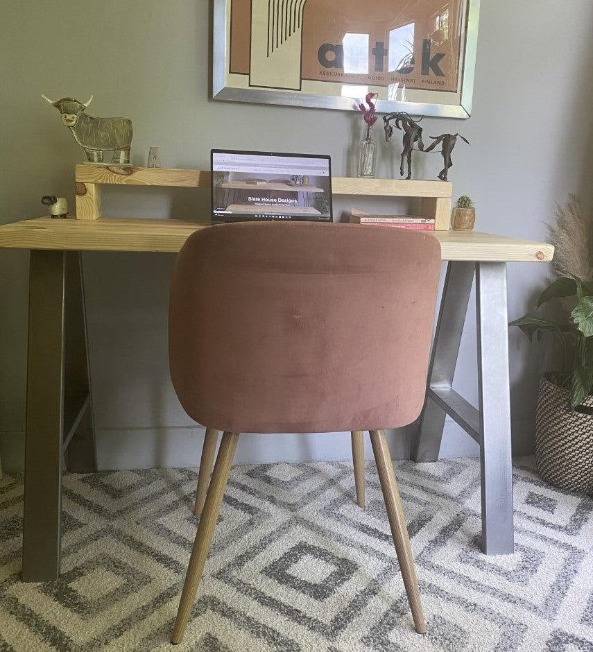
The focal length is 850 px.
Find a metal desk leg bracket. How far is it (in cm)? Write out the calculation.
Position in the image: (50, 406)
Endpoints: (39, 580), (58, 253)
Size in the image = √((58 - 39)² + (580 - 253)²) = 328 px
Real size ≈ 73.2 cm
Distance from the camera = focal length · real size / size in the image = 850 · 73.2 / 328 = 189.7 cm
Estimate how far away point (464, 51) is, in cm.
229.2
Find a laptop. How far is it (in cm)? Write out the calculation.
Position in the image: (270, 186)
Endpoints: (210, 182), (331, 189)
Size in the image = √((331 - 210)² + (189 - 182)²) = 121 px
Real size ≈ 30.3 cm
Distance from the camera = focal length · real size / size in the image = 850 · 30.3 / 121 = 212.9 cm
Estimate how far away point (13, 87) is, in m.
2.132
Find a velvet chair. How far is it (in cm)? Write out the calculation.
Position in the image: (301, 347)
Endpoints: (176, 641), (325, 225)
Size in the image = √((325 - 176)² + (641 - 225)²) = 442 px
Real size ≈ 86.2 cm
Distance from the camera = focal length · real size / size in the image = 850 · 86.2 / 442 = 165.8 cm
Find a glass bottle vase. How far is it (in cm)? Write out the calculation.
Position in the image: (367, 155)
Endpoints: (366, 177), (370, 125)
Size in the image = √((370 - 366)² + (177 - 125)²) = 52 px
Real size ≈ 13.7 cm
Distance from the camera = focal length · real size / size in the image = 850 · 13.7 / 52 = 223.9 cm
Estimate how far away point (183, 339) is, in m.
1.682
